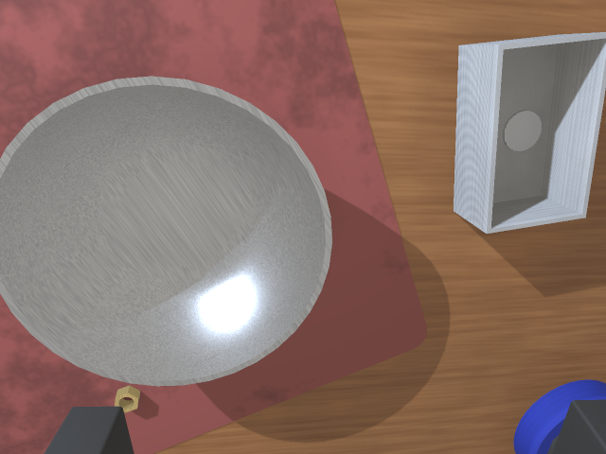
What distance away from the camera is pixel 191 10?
0.202 meters

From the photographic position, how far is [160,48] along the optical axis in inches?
8.09

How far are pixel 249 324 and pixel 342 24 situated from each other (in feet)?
0.510

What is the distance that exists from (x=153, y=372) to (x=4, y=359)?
0.099m

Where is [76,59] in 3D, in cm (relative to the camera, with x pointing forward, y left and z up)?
(20.1, 10.2, 7.5)

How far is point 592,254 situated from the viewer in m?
0.290

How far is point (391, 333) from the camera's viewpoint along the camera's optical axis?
286 mm

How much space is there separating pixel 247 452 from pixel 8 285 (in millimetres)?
193

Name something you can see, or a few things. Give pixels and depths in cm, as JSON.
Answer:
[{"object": "bowl", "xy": [160, 231], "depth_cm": 23.2}, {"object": "coin", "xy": [522, 130], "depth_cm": 24.5}, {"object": "tray", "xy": [561, 144], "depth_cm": 24.2}, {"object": "nut", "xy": [127, 393], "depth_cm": 26.1}]

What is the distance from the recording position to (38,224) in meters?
0.199

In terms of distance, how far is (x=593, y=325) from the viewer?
0.313 m

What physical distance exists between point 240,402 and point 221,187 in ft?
0.470

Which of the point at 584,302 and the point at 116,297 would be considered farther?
the point at 584,302

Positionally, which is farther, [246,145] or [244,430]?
[244,430]

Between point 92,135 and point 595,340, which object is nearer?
point 92,135

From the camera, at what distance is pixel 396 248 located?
264mm

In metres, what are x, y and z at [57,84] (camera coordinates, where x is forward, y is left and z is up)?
(0.204, 0.111, 0.065)

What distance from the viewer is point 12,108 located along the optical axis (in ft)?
0.670
